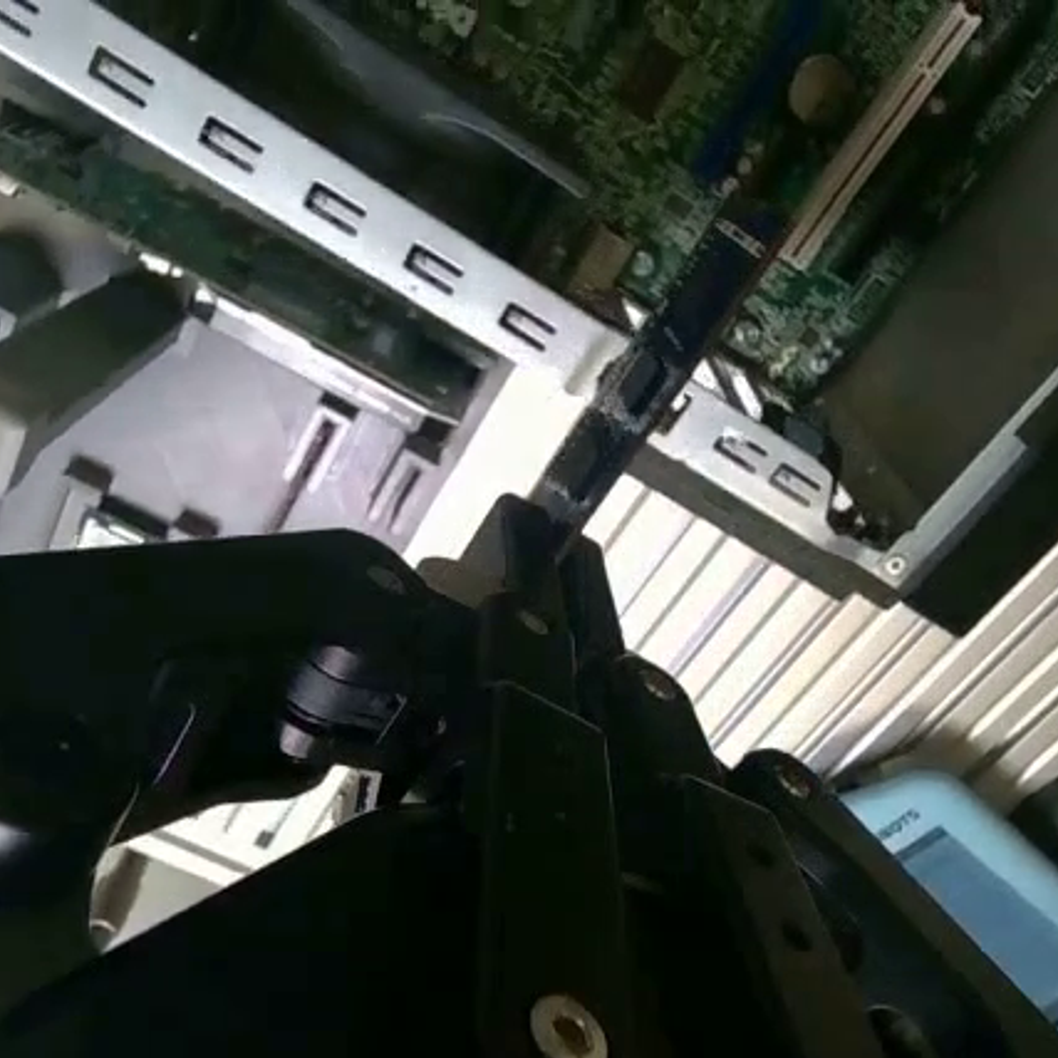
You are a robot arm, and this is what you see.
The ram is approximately 1.1 cm in width.
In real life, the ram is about 5.4 cm long.
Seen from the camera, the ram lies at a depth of 14.3 cm.
